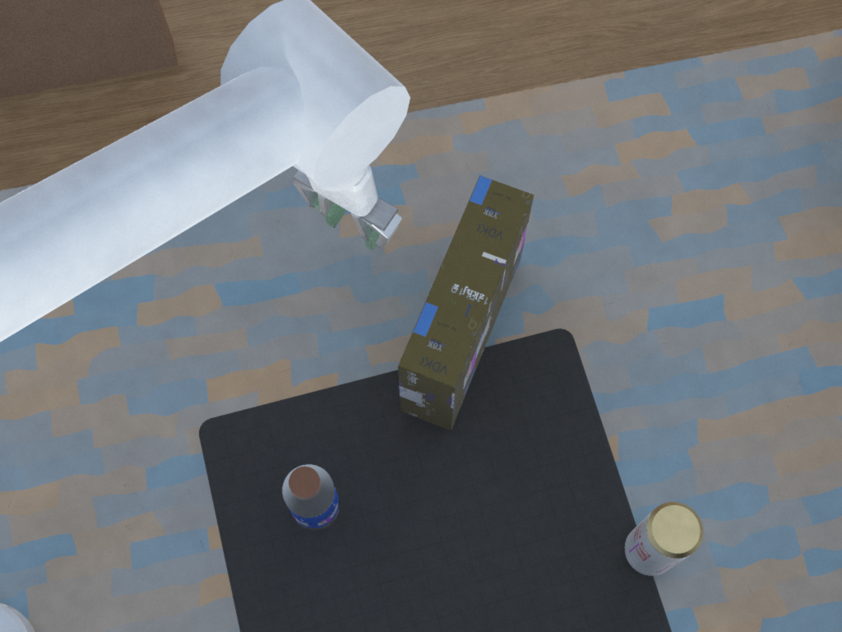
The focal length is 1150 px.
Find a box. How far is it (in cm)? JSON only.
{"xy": [464, 303], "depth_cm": 112.1}
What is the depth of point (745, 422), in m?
1.252
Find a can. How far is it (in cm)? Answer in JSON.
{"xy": [663, 538], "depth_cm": 107.5}
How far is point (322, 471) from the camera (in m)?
1.136
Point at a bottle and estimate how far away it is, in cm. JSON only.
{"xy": [311, 497], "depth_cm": 110.4}
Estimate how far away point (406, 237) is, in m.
1.327
